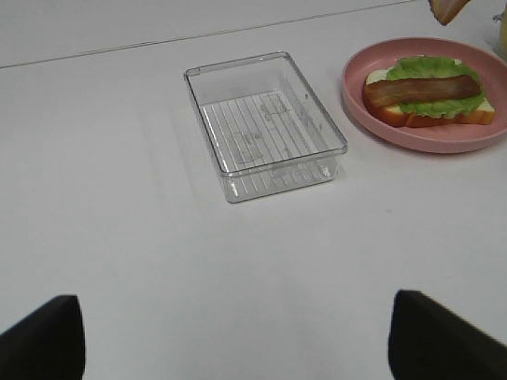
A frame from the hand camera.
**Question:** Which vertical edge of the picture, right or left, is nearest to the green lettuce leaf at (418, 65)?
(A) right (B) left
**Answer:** (A) right

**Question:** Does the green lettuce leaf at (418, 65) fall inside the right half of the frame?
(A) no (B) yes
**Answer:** (B) yes

